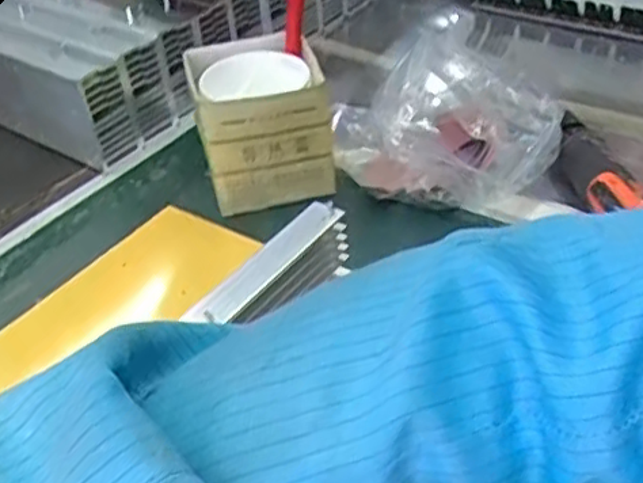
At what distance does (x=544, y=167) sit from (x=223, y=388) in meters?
0.48

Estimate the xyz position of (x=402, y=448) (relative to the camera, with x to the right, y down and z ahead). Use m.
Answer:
(0.020, 0.052, 0.193)

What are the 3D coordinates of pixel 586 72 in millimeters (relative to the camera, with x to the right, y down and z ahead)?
(315, -201, 915)

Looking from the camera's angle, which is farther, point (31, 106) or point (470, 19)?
point (470, 19)

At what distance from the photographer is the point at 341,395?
201 mm

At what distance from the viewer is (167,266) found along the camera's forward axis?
0.61m

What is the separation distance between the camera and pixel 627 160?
0.72 meters

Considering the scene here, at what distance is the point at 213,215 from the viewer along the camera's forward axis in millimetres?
668

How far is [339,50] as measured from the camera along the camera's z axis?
3.030ft

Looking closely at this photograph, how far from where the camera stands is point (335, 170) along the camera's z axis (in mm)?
674

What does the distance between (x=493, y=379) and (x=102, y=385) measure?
0.342 ft

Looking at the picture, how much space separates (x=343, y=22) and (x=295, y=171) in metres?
0.42

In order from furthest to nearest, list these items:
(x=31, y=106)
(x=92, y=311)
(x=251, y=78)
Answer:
(x=31, y=106) > (x=251, y=78) > (x=92, y=311)

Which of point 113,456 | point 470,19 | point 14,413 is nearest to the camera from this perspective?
point 113,456

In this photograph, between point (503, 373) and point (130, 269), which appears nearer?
point (503, 373)

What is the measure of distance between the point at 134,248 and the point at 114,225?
2.62 inches

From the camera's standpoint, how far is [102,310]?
592 millimetres

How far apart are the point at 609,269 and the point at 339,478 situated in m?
0.09

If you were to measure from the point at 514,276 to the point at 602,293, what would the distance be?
0.02 meters

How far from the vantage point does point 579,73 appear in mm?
924

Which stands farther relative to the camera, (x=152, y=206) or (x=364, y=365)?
(x=152, y=206)

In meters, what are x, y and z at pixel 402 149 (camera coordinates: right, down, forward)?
(0.062, -0.071, 0.593)

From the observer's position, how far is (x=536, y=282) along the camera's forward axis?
20.3 cm
